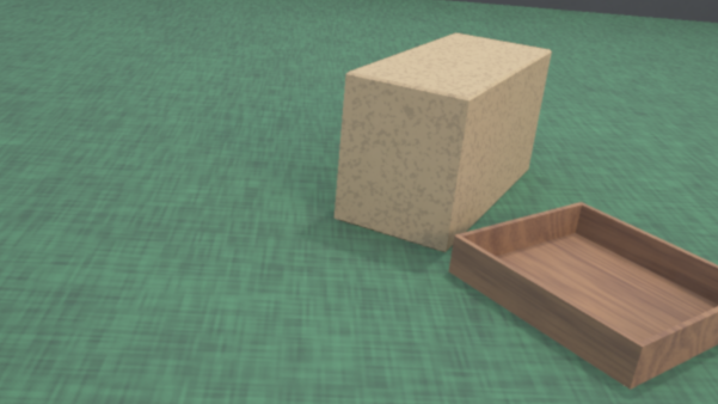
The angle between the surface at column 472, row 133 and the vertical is 0°.
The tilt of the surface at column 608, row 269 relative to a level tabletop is 0°.
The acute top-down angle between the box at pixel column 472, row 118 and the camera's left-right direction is 62°.
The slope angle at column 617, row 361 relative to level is 90°.
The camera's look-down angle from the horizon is 23°.
